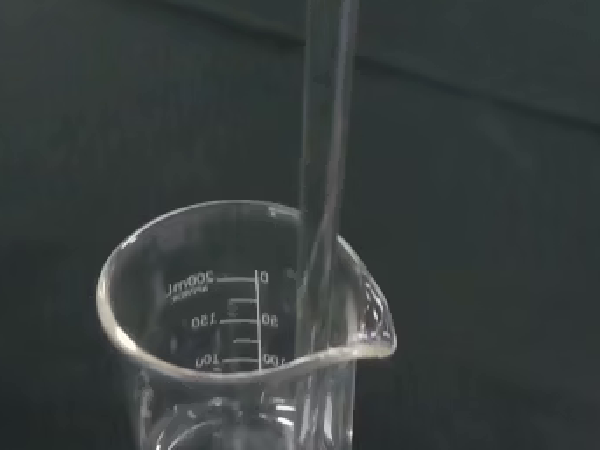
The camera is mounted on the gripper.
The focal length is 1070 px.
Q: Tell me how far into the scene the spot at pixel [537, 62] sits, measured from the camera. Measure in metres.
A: The spot at pixel [537, 62] is at a depth of 0.530 metres.
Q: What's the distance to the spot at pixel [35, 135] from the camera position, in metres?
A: The camera is separated from the spot at pixel [35, 135] by 0.479 metres.
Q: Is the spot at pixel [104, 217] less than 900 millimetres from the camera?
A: yes
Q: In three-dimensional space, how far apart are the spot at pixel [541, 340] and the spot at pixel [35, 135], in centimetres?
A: The straight-line distance between the spot at pixel [541, 340] and the spot at pixel [35, 135] is 23.9 centimetres.
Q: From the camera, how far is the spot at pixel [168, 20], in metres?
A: The spot at pixel [168, 20] lies at roughly 0.558 metres from the camera.
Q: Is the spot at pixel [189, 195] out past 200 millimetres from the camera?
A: yes
